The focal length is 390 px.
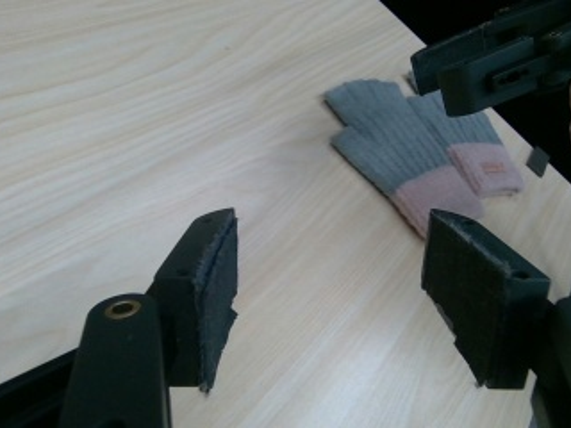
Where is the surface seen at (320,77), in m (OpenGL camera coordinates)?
(0.031, 0.121, -0.343)

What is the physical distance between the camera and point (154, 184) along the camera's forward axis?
0.770 feet

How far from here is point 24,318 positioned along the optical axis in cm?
17.9

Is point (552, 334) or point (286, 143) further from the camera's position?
point (286, 143)

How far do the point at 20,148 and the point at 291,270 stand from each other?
167 millimetres

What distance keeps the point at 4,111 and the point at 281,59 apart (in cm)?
20.6

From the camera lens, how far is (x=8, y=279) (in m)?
0.184

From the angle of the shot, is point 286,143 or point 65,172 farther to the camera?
point 286,143

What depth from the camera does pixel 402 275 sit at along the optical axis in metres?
0.271

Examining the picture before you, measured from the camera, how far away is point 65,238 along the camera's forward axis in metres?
0.202

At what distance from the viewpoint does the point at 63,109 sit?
236 millimetres

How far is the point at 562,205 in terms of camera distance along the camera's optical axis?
1.289 feet

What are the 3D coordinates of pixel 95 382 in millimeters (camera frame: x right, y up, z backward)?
(-26, -23, -53)

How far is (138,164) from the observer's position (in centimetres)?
23.7

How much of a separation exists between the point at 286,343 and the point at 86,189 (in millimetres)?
141

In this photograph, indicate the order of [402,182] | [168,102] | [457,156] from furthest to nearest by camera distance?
1. [457,156]
2. [402,182]
3. [168,102]

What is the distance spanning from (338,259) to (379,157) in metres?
0.095

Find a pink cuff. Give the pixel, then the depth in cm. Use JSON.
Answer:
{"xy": [438, 193], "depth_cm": 29.8}
